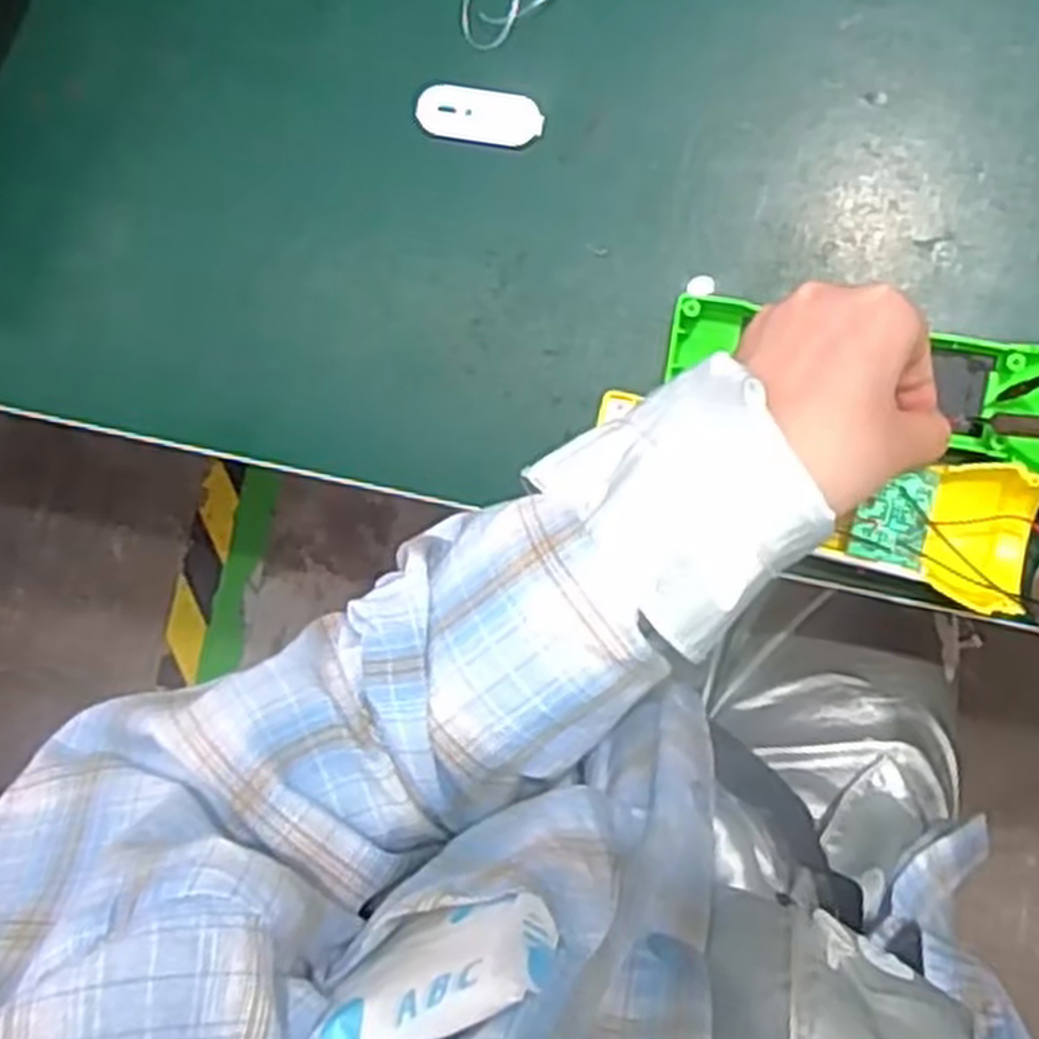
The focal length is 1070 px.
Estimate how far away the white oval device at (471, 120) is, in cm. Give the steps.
Endpoints: (413, 109), (544, 127)
Actual span ~ 5.2 cm
Span in pixels = sqrt((544 - 413)**2 + (127 - 109)**2) = 132 px
Depth = focal length * actual span / span in pixels = 1070 * 5.2 / 132 = 42.2 cm
